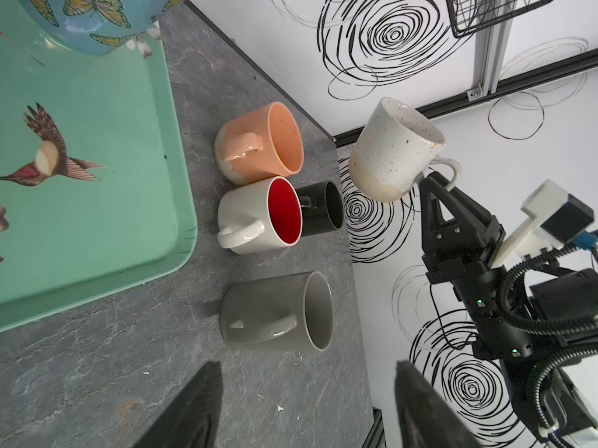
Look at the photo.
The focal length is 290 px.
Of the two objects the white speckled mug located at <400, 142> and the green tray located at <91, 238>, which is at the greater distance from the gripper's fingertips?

The white speckled mug

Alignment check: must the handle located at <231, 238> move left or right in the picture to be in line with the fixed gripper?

Right

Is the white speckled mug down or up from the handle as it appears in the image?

Up

